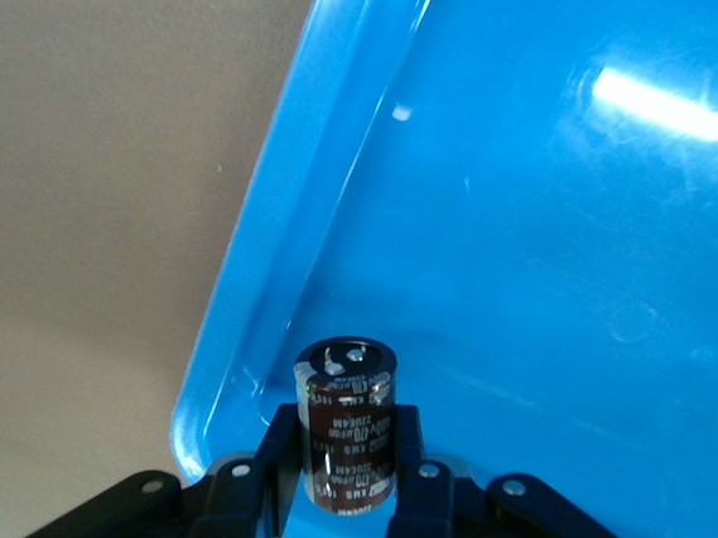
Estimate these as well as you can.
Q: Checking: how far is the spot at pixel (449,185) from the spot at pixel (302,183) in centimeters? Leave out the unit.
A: 5.1
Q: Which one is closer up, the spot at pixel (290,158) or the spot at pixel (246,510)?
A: spot at pixel (246,510)
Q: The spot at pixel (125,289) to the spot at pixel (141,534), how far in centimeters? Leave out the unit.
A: 11.5
